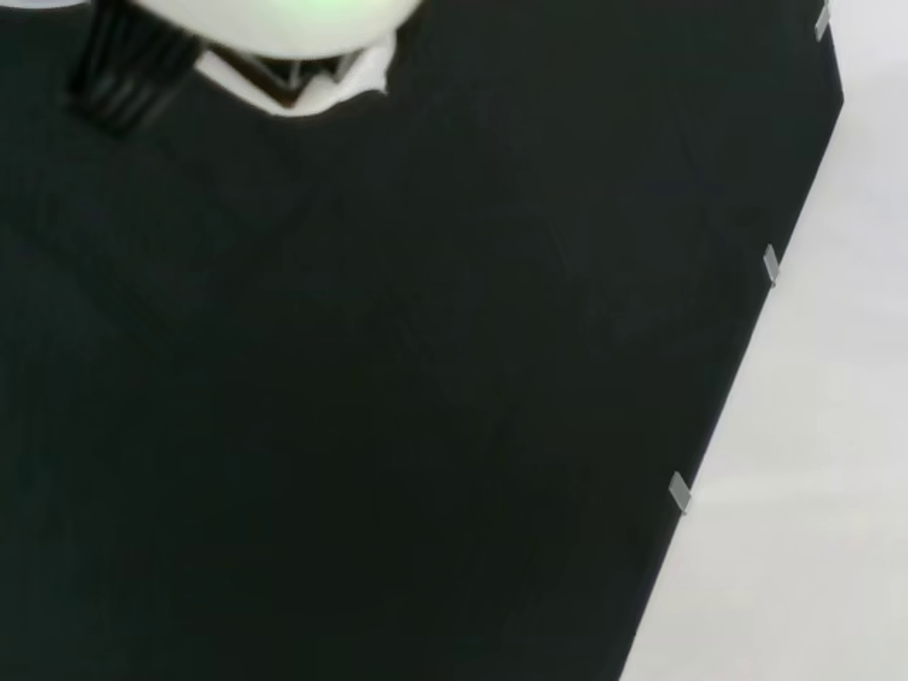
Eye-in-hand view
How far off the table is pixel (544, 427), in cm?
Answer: about 0.0 centimetres
